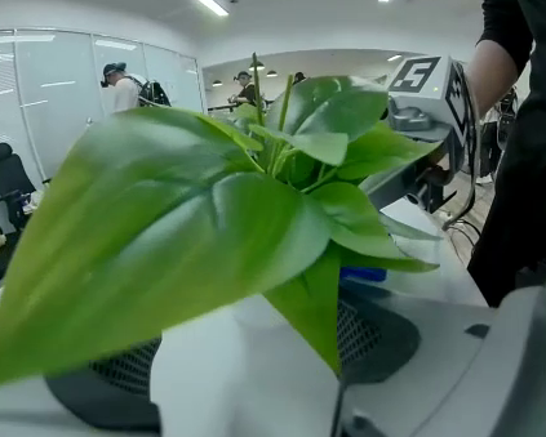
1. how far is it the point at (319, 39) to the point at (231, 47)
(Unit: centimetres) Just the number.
211
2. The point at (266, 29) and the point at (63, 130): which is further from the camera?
point at (266, 29)
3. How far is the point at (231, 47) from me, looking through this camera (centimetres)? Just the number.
359
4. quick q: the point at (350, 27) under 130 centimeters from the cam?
nope
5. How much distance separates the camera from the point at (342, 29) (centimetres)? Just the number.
315
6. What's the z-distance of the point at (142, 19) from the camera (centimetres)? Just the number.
181
